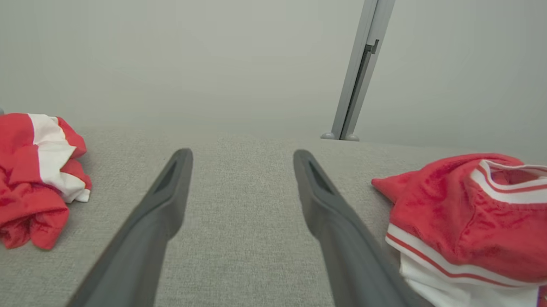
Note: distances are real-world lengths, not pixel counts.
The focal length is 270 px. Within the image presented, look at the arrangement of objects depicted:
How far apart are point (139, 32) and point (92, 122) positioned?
30.7cm

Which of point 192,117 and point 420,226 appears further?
point 192,117

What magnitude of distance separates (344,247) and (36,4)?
33.10 inches

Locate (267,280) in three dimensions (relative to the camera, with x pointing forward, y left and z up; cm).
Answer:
(21.5, 0.5, -10.1)

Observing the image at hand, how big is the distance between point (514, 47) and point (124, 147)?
0.918 metres

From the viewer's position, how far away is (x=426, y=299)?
21.6 centimetres

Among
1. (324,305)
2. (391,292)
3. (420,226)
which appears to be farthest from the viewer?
(420,226)

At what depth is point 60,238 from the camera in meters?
0.218

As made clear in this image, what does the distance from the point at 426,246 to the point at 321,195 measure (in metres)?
0.188

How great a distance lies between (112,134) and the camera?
39.8 cm

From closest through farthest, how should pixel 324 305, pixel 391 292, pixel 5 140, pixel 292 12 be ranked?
1. pixel 391 292
2. pixel 324 305
3. pixel 5 140
4. pixel 292 12

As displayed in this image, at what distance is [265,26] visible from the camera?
2.024ft

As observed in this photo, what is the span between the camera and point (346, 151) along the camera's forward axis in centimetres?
42.5

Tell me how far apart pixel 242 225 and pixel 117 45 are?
60.6 centimetres

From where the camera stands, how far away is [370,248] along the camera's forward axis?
6.8 centimetres

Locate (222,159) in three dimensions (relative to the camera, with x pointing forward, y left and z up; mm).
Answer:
(357, 70, -9)

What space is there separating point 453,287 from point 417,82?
2.036 feet

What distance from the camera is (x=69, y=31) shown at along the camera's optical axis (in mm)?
582

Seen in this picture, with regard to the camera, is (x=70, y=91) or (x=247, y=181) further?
(x=70, y=91)

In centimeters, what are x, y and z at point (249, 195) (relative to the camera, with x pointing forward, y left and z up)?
(29.6, 2.8, -4.7)

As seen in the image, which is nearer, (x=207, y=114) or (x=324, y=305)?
(x=324, y=305)

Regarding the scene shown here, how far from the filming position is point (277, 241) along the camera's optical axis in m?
0.248

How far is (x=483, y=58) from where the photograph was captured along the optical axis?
691 mm
